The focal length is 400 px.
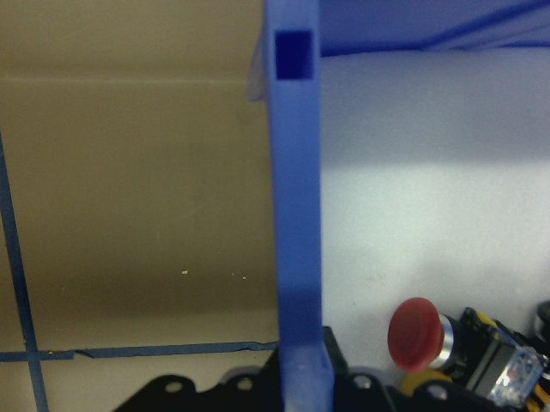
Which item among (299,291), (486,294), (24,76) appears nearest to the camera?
(299,291)

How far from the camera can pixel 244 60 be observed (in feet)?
0.990

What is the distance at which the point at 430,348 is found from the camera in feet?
0.983

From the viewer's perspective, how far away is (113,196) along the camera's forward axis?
0.319 meters

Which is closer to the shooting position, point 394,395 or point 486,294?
point 394,395

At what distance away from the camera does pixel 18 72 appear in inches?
11.45

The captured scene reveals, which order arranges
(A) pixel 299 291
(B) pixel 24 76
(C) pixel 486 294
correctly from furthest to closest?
(C) pixel 486 294, (B) pixel 24 76, (A) pixel 299 291

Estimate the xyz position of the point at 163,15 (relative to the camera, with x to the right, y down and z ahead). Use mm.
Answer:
(-84, -139, 290)

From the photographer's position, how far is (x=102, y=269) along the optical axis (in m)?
0.333

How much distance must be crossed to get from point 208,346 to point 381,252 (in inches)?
6.95

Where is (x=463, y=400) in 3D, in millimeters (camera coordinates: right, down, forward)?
(48, 50, 102)

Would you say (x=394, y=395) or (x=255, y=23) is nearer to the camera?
(x=394, y=395)

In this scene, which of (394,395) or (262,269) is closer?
(394,395)

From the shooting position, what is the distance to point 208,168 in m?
0.320

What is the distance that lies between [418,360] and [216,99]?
0.254m

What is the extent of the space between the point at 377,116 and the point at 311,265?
0.230 metres

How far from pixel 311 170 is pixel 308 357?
0.172ft

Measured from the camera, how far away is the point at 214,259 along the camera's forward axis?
339 millimetres

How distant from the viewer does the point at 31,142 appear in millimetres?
304

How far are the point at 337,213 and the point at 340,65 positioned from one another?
11.3 centimetres

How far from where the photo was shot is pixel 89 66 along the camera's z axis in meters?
0.294

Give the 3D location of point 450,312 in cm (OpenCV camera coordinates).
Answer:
(15.2, 9.5, 35.0)

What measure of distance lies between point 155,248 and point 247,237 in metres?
0.076
